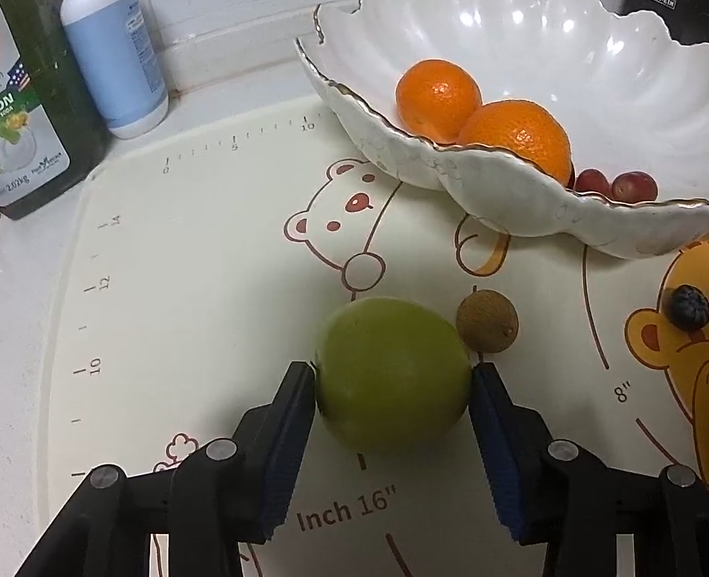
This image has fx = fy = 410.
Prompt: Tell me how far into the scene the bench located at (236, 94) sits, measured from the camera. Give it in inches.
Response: The bench located at (236, 94) appears at a camera distance of 11.6 inches.

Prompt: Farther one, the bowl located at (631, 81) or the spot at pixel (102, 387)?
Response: Of the bowl located at (631, 81) and the spot at pixel (102, 387), the camera is farther from the bowl located at (631, 81).

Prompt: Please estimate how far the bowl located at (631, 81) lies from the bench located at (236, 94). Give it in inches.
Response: The distance from the bowl located at (631, 81) to the bench located at (236, 94) is 12.2 inches.

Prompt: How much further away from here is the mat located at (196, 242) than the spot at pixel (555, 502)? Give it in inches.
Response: With the spot at pixel (555, 502) set to zero depth, the mat located at (196, 242) sits at 5.4 inches.

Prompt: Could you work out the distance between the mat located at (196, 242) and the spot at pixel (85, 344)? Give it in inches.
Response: A string stretched from the mat located at (196, 242) to the spot at pixel (85, 344) would measure 3.1 inches.

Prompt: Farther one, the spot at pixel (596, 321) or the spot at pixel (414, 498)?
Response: Looking at the spot at pixel (596, 321) and the spot at pixel (414, 498), the one further back is the spot at pixel (596, 321).

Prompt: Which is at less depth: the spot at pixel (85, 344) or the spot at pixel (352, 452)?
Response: When the spot at pixel (85, 344) and the spot at pixel (352, 452) are compared by distance to the camera, the closer is the spot at pixel (352, 452).

